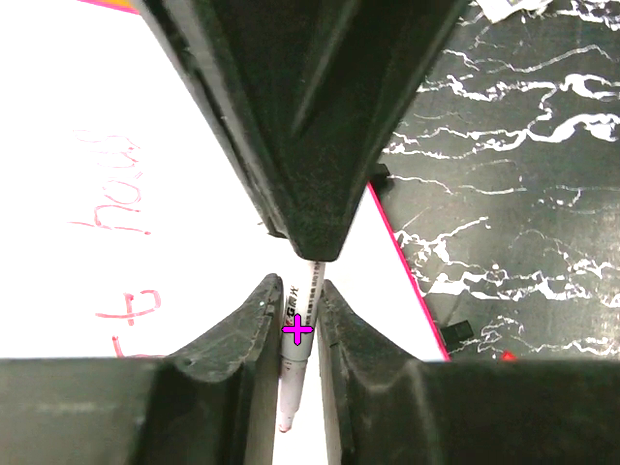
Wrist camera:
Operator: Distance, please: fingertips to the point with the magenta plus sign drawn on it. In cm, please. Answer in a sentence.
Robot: About 3 cm from the point with the magenta plus sign drawn on it.
